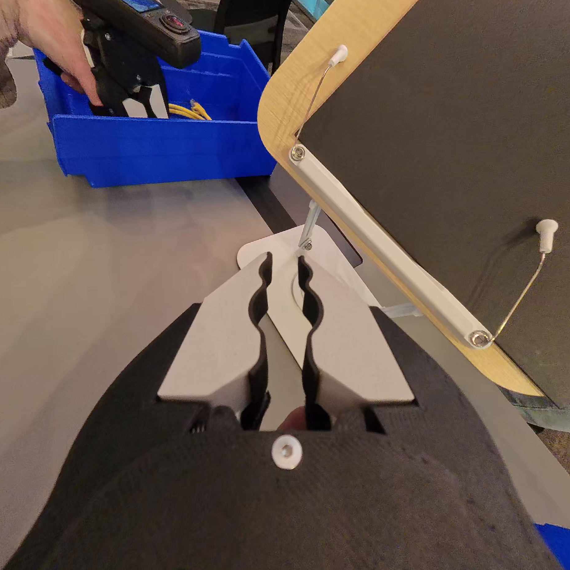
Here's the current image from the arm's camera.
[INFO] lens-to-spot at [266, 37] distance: 108.6cm.
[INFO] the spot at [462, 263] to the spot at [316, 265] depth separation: 6.6cm.
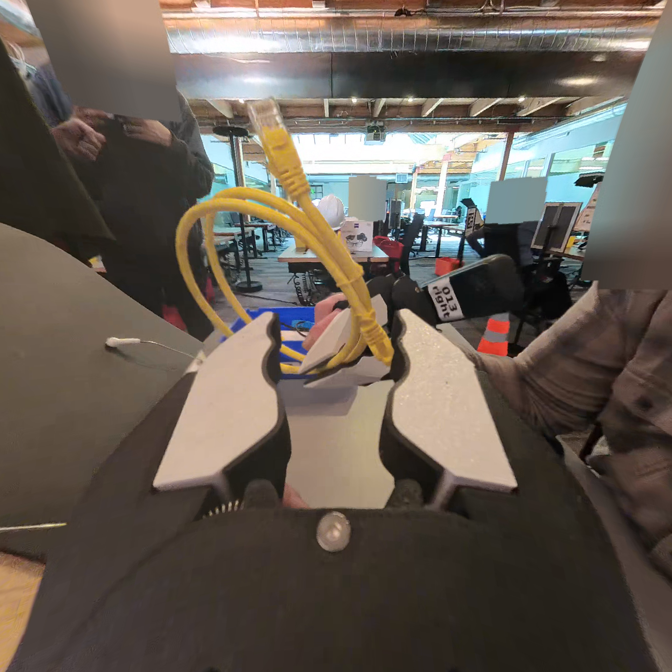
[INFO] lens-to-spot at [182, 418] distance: 7.4cm.
